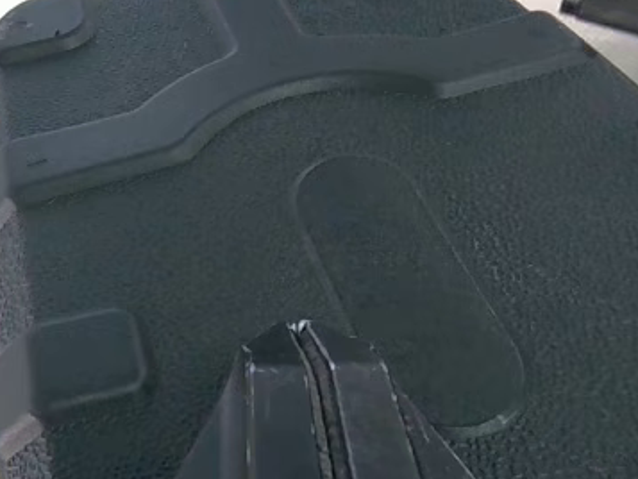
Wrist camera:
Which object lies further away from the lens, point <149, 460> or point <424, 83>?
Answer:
Point <424, 83>.
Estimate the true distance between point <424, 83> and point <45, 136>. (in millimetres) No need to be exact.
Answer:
About 76 mm.
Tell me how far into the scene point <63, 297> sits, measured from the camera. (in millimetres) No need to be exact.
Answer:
About 113 mm.
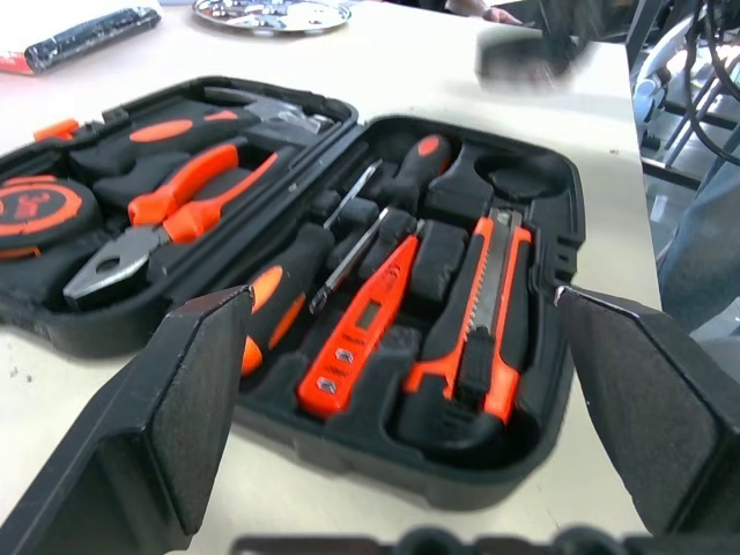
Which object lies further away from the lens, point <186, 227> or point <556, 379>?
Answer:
Point <186, 227>.
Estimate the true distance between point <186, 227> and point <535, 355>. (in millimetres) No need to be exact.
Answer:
About 160 mm.
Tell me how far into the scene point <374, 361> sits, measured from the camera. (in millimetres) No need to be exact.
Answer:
About 167 mm.
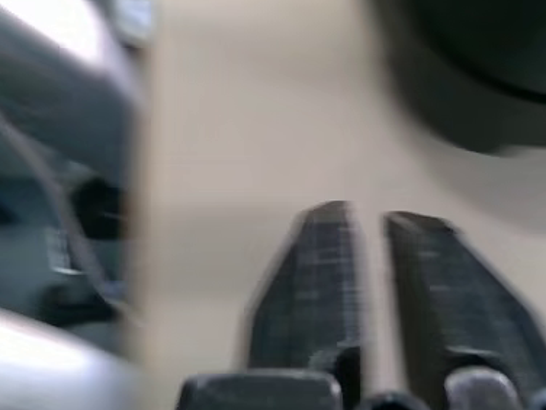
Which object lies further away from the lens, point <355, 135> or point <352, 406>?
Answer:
Point <355, 135>.
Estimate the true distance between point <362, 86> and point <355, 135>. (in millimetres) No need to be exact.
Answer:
About 22 mm.
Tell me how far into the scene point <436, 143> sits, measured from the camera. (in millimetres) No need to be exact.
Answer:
About 165 mm.
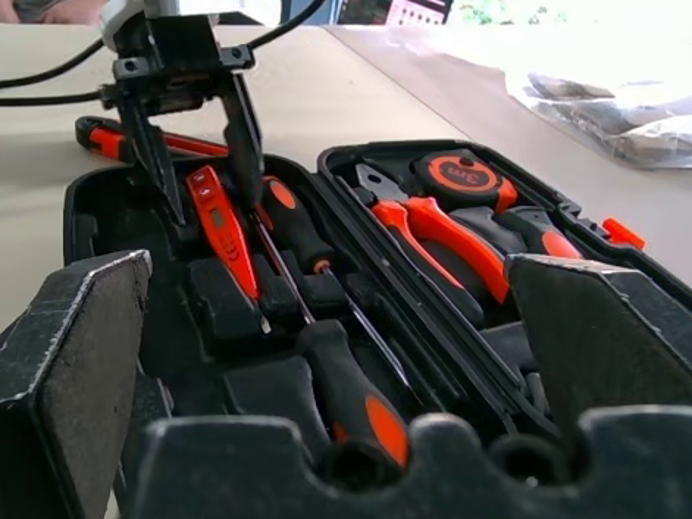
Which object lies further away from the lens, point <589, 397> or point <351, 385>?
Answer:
Point <351, 385>.
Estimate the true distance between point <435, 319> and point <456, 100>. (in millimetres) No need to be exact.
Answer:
About 383 mm.
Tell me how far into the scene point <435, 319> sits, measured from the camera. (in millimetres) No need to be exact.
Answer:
About 263 mm.
